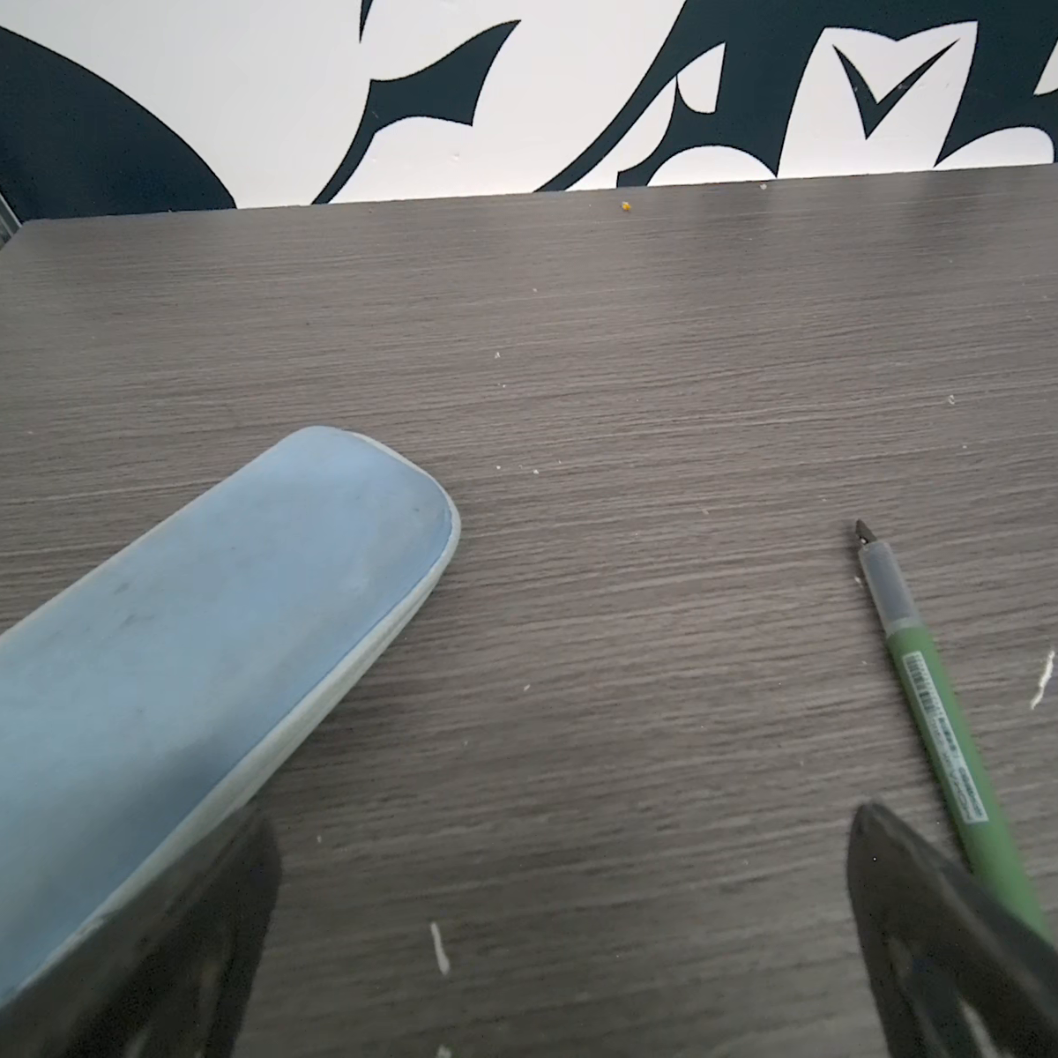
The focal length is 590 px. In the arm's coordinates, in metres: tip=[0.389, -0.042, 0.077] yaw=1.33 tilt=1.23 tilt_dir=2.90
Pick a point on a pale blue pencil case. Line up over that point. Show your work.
Pale blue pencil case: at (52, 733)
Going straight down, the gripper lands at: (548, 927)
Error right in the image ≈ -0.110 m
Error up in the image ≈ 0.028 m
Image right, in the arm's axes = (cos(yaw), sin(yaw)) = (cos(1.33), sin(1.33)) = (0.238, 0.971)
Image up, in the arm's axes = (-sin(yaw), cos(yaw)) = (-0.971, 0.238)
Move = error right · image right + error up · image up = -0.110 · (0.238, 0.971) + 0.028 · (-0.971, 0.238) = (-0.053, -0.100) m
Target = tip + move = (0.389, -0.042) + (-0.053, -0.100) = (0.336, -0.142) m
Distance to move = √((-0.053)² + (-0.100)²) = 0.113 m
Lined up already (within 0.02 m)? 0.113 ≥ 0.02, so no
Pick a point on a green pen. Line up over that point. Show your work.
Green pen: at (940, 725)
Going straight down, the gripper lands at: (548, 927)
Error right in the image ≈ 0.110 m
Error up in the image ≈ 0.043 m
Image right, in the arm's axes = (cos(yaw), sin(yaw)) = (cos(1.33), sin(1.33)) = (0.238, 0.971)
Image up, in the arm's axes = (-sin(yaw), cos(yaw)) = (-0.971, 0.238)
Move = error right · image right + error up · image up = 0.110 · (0.238, 0.971) + 0.043 · (-0.971, 0.238) = (-0.016, 0.117) m
Target = tip + move = (0.389, -0.042) + (-0.016, 0.117) = (0.373, 0.075) m
Distance to move = √((-0.016)² + 0.117²) = 0.118 m
Lined up already (within 0.02 m)? 0.118 ≥ 0.02, so no
